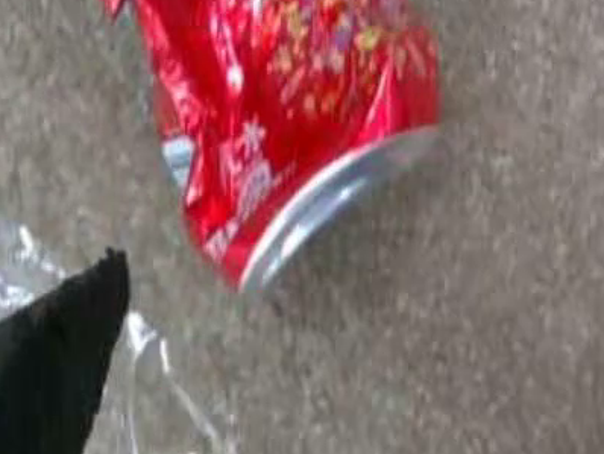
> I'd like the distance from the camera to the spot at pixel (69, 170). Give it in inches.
~8.3 in
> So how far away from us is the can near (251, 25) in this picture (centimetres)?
~18.1 cm
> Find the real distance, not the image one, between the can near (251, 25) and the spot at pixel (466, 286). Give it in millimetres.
~76 mm
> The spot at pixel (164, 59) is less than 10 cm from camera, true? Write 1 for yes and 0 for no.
0
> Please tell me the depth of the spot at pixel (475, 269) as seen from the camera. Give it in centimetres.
~19.7 cm
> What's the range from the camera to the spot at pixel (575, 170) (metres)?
~0.194 m
